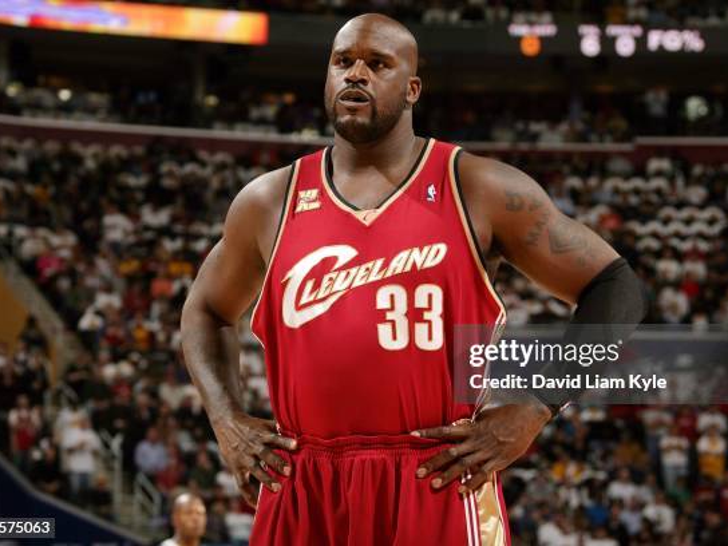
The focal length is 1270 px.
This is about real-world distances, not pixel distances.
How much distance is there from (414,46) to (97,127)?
20876 mm

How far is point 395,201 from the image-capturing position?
11.3 feet

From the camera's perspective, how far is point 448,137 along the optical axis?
2472 centimetres

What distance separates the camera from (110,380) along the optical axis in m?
13.9

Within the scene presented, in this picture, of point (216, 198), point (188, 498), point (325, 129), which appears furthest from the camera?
point (325, 129)

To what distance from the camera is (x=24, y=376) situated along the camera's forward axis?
1350 cm

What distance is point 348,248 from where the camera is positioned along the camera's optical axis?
3384 millimetres

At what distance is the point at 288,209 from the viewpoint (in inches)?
140

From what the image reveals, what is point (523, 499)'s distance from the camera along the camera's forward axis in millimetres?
12817

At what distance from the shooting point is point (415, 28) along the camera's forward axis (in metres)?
24.9

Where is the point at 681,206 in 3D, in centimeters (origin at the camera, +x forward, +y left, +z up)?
(2128, -534, 111)

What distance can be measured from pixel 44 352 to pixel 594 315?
40.6 ft

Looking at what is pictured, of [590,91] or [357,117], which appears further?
[590,91]

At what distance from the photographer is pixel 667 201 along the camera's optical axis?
2139cm

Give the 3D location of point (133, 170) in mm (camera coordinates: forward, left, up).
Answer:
(21363, 3873, 1718)

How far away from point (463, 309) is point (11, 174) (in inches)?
685

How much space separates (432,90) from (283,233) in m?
24.9

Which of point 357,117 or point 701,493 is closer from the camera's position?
point 357,117

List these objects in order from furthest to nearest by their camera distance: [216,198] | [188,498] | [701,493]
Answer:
[216,198], [701,493], [188,498]

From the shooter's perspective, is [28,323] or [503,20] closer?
[28,323]

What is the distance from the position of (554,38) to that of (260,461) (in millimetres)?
22544

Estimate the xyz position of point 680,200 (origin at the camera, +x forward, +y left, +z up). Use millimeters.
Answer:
(21465, -5364, 1236)

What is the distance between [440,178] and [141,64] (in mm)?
24535
